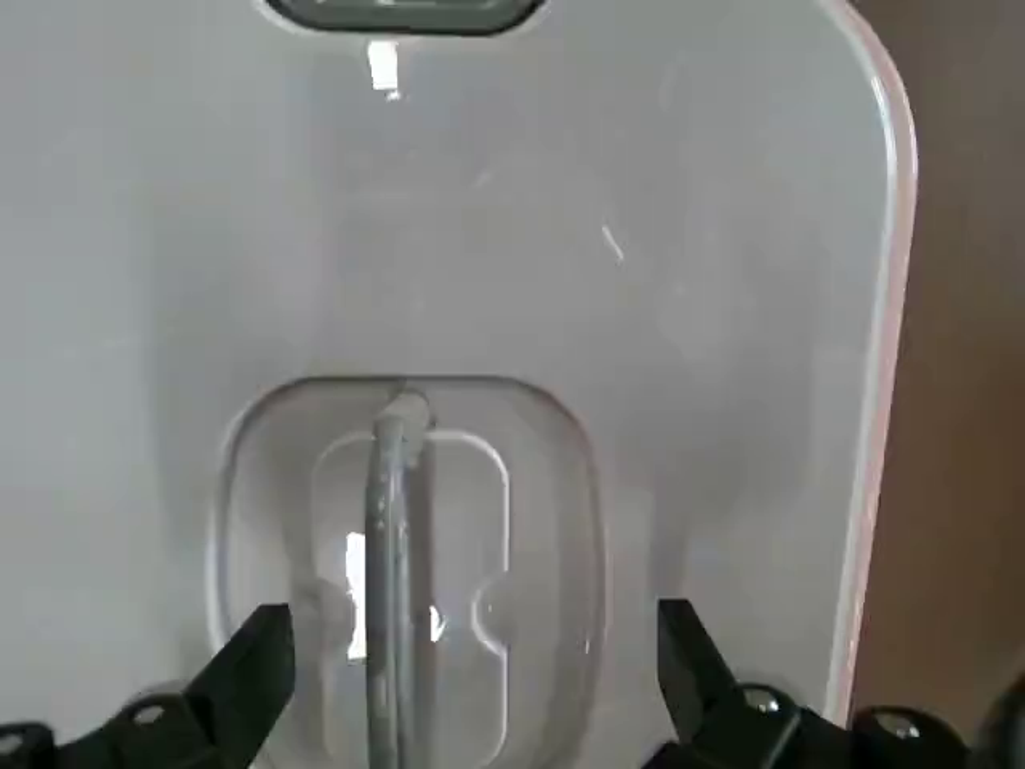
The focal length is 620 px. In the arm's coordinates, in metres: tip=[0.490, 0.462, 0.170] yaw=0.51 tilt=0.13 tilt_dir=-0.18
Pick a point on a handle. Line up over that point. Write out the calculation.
Handle: at (389, 595)
Going straight down, the gripper lands at: (478, 585)
Offset right in the image ≈ -0.022 m
Offset up in the image ≈ 0.001 m
Image right, in the arm's axes = (cos(yaw), sin(yaw)) = (cos(0.51), sin(0.51)) = (0.873, 0.488)
Image up, in the arm's axes = (-sin(yaw), cos(yaw)) = (-0.488, 0.873)
Move = offset right * image right + offset up * image up = -0.022 * (0.873, 0.488) + 0.001 * (-0.488, 0.873) = (-0.020, -0.010) m
Target = tip + move = (0.490, 0.462) + (-0.020, -0.010) = (0.470, 0.452) m
Distance to move = sqrt((-0.020)^2 + (-0.010)^2) = 0.022 m
Already lined up (within 0.02 m)? 0.022 >= 0.02, so no
